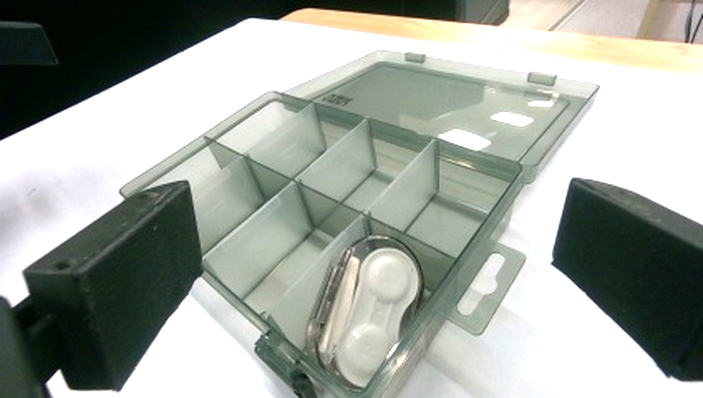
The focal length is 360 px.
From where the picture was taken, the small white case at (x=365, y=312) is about 14.0 centimetres away.
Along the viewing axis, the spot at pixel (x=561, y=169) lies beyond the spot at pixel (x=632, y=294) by 15.8 centimetres.
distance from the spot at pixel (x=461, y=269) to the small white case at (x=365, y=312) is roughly 4.2 centimetres
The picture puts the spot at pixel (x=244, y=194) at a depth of 23.2 centimetres.
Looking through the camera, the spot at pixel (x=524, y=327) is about 16.1 centimetres away.
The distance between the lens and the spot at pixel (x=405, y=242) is 15.7 centimetres.
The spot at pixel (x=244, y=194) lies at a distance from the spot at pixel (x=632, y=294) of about 20.7 centimetres.
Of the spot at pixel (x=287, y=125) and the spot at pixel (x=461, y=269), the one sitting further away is the spot at pixel (x=287, y=125).
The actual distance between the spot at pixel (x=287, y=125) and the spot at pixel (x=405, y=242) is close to 12.7 centimetres.
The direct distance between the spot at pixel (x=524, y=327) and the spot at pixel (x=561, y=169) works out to 11.1 centimetres.
